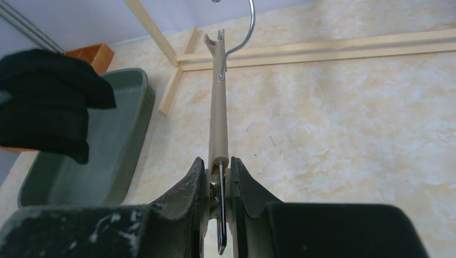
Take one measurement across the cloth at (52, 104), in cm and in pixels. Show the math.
Physical size ≈ 14.8 cm
Opposite edges: (42, 150), (63, 56)
Apparent size = √((63 − 42)² + (150 − 56)²) = 96 px
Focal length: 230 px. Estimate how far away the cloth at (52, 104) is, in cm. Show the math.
Distance = focal length × physical size ÷ apparent size = 230 × 14.8 ÷ 96 = 35.5 cm
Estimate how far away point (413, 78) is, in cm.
38.1
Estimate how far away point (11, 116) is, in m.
0.301
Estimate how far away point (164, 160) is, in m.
0.476
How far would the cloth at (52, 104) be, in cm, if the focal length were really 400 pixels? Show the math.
Distance = focal length × physical size ÷ apparent size = 400 × 14.8 ÷ 96 = 61.7 cm
